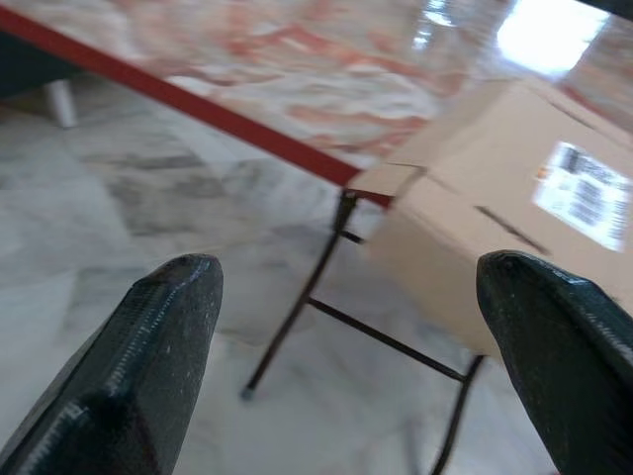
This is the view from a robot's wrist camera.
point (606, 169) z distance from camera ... 26.6cm
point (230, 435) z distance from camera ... 80.9cm
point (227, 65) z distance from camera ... 29.4cm
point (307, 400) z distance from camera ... 87.8cm
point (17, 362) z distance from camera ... 80.8cm
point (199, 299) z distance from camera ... 8.5cm
